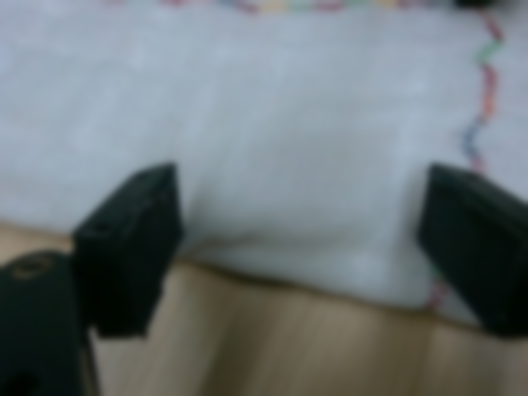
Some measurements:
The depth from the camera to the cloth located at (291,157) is 0.10 m.
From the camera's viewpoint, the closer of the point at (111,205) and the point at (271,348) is the point at (111,205).
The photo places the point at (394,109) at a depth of 0.11 m.
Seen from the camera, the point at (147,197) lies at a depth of 0.08 m.
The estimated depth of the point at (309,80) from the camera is 0.12 m.
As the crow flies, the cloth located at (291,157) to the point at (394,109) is 0.04 m.
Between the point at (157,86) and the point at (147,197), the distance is 0.05 m.
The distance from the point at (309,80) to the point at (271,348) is 0.08 m.
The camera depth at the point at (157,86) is 0.12 m.
